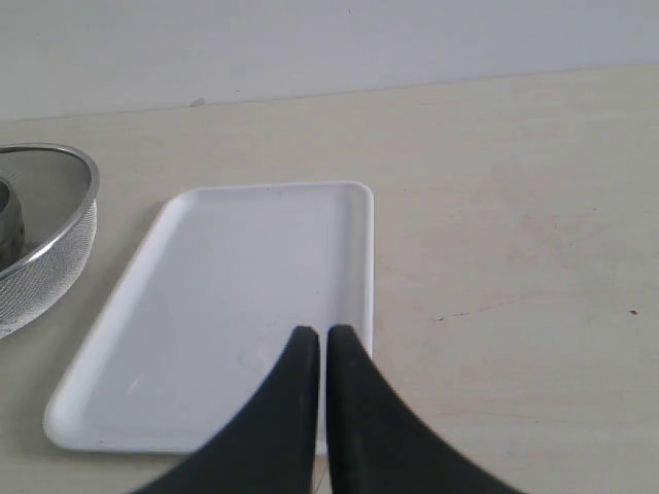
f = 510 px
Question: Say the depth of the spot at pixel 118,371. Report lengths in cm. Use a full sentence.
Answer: The spot at pixel 118,371 appears at a camera distance of 32.5 cm.

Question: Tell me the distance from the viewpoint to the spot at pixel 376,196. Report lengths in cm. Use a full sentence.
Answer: The camera sees the spot at pixel 376,196 at a depth of 45.0 cm.

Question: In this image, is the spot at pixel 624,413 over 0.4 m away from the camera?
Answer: Nope.

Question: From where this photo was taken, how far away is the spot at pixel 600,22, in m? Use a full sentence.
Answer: From the lens, the spot at pixel 600,22 is about 0.545 m away.

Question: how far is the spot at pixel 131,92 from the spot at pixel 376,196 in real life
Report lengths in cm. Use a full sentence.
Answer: The distance separating the spot at pixel 376,196 and the spot at pixel 131,92 is roughly 37.0 cm.

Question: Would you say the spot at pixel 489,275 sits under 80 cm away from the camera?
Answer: Yep.

